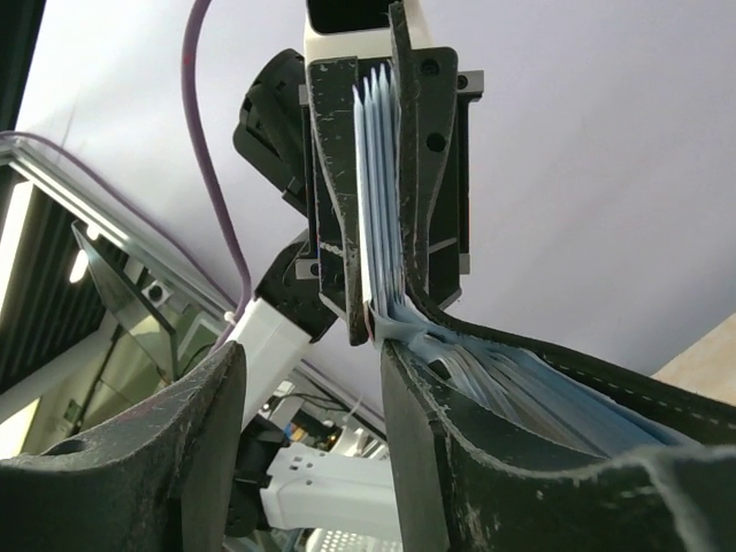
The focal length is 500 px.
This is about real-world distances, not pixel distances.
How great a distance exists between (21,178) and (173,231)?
95.57 inches

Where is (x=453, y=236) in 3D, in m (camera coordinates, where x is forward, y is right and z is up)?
(0.217, 0.036, 0.017)

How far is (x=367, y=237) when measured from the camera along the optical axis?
0.15 meters

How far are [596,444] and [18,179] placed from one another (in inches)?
123.94

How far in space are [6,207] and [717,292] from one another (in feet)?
10.21

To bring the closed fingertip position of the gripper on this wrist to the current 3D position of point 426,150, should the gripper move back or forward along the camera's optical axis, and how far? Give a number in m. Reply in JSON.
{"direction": "forward", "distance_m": 0.039}

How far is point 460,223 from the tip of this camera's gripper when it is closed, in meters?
0.10

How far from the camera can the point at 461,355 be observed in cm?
12.8

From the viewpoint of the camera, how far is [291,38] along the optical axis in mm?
598

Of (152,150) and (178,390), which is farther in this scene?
(152,150)

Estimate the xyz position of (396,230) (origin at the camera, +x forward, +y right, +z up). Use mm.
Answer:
(149, 8, 13)

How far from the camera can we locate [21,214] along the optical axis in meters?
2.67

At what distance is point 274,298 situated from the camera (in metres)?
0.34

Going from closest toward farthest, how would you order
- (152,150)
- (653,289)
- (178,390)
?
(178,390) → (653,289) → (152,150)

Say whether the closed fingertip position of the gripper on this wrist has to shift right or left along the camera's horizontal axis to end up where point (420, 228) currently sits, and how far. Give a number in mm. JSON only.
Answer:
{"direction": "right", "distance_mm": 32}

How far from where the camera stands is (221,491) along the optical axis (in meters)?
0.10

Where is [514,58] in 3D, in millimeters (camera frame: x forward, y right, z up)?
(554, 158, 237)

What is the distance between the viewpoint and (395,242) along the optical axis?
0.488 feet

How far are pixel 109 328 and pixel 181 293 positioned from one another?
434.8 cm

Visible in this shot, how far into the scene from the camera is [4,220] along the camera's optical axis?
2591 mm

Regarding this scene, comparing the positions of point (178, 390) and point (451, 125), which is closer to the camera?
point (178, 390)

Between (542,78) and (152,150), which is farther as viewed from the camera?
(152,150)

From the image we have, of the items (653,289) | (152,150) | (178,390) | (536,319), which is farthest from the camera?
(152,150)

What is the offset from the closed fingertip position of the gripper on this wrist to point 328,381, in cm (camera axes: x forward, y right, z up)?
(62.7, -4.7, -14.3)

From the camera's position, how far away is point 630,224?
0.59 m

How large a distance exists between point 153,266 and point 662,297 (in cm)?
70.7

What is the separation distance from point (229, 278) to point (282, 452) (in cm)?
37.6
